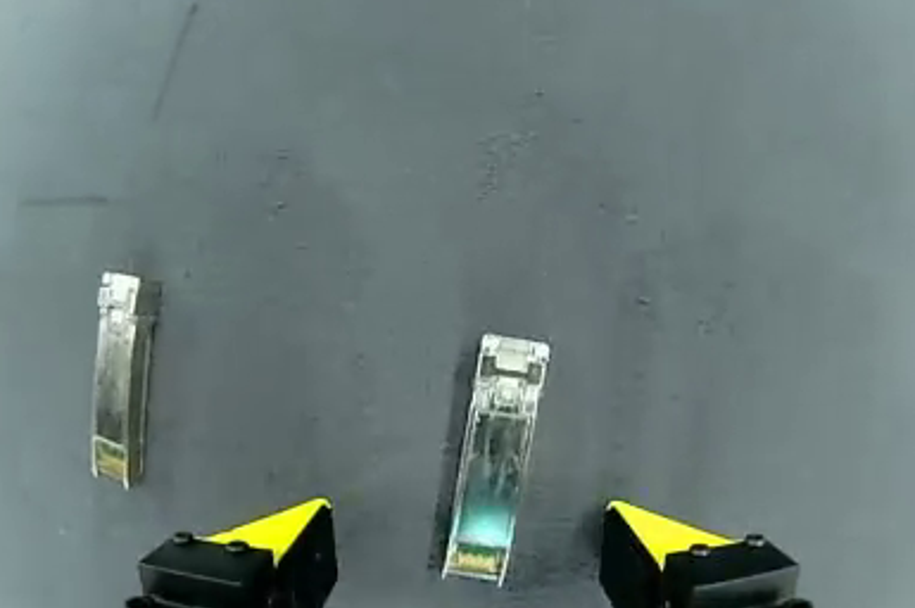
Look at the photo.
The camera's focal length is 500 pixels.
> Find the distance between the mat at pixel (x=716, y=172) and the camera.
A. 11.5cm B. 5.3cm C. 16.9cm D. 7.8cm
A.
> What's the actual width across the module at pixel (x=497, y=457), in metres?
0.016m
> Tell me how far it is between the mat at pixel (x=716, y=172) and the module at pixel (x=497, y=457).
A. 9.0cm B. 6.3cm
A.
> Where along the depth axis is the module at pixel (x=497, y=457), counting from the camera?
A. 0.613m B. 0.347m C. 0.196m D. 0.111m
D.
